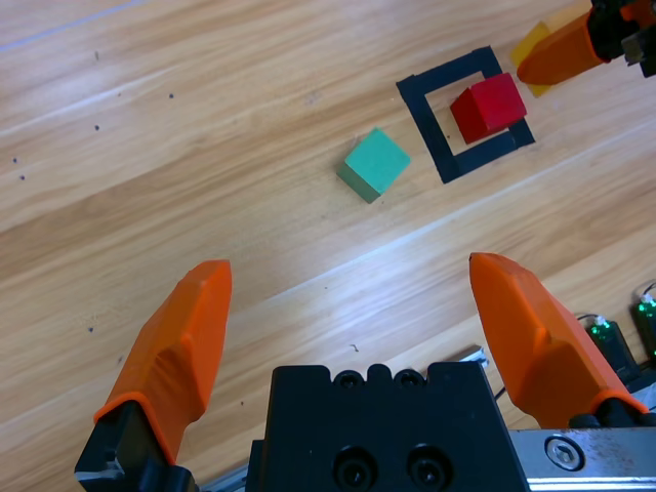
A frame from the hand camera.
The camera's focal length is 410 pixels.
I'd like the distance from the camera to pixel column 462, row 83.
14.7 inches.

How far into the scene is pixel column 16, row 421, counting from the camera?
12.3 inches.

Would you say pixel column 97, row 145 or pixel column 582, row 18 is farther from the camera?
Pixel column 97, row 145.

Can you measure pixel column 97, row 145 to pixel column 159, row 128?
2.0 inches.

how far away is pixel column 159, row 128 from the camera in this shot
13.4 inches.

What's the depth to pixel column 226, row 411?
13.0 inches.

